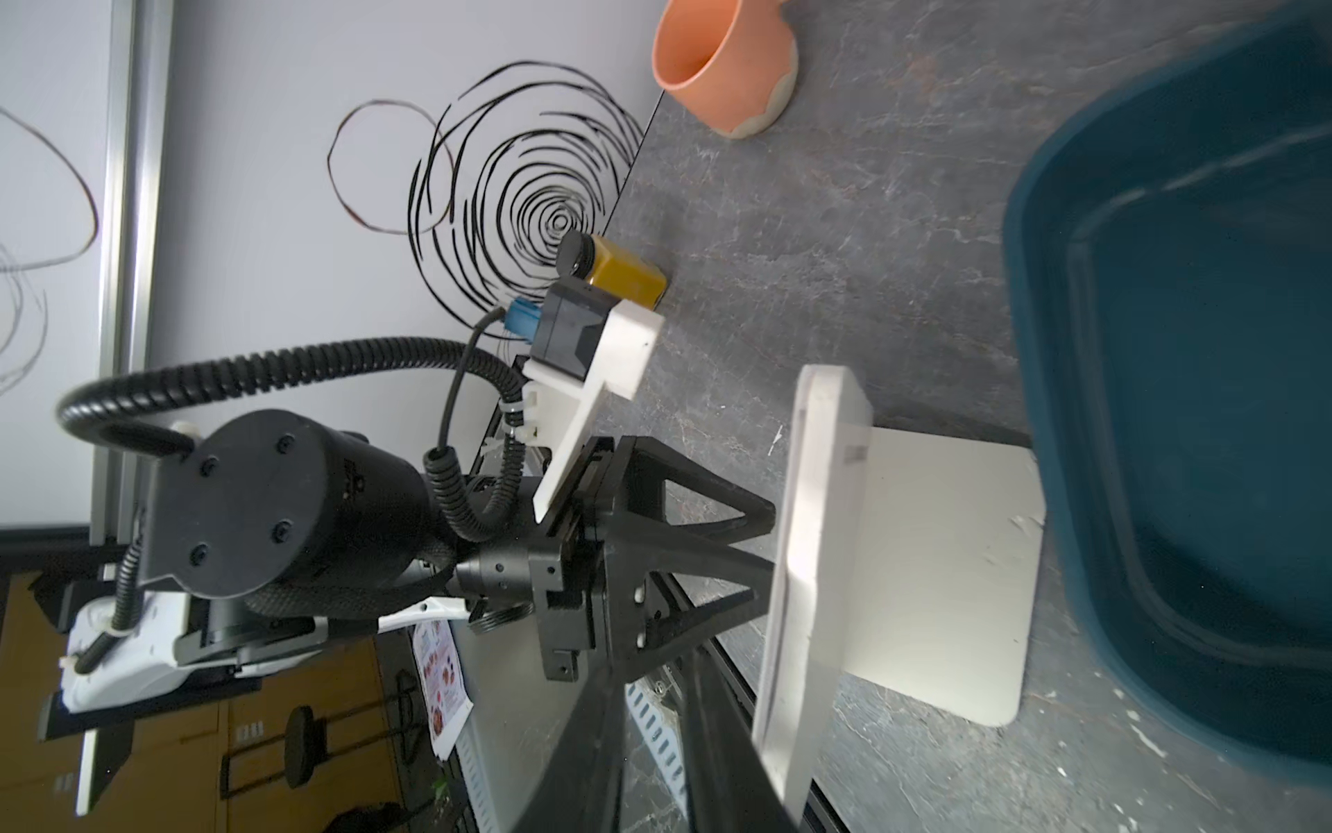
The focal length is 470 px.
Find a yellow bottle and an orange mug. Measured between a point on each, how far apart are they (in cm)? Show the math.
Yellow bottle: pixel (590, 258), depth ≈ 40.9 cm
Orange mug: pixel (723, 47), depth ≈ 32.8 cm
Difference across the image ≈ 15.5 cm
Depth difference = 40.9 - 32.8 = 8.1 cm
Straight-line distance = √(difference across the image² + depth difference²) = √(15.5² + 8.1²) = 17.5 cm
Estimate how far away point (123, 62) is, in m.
0.333
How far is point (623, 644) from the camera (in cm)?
18.8
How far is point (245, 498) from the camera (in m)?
0.145
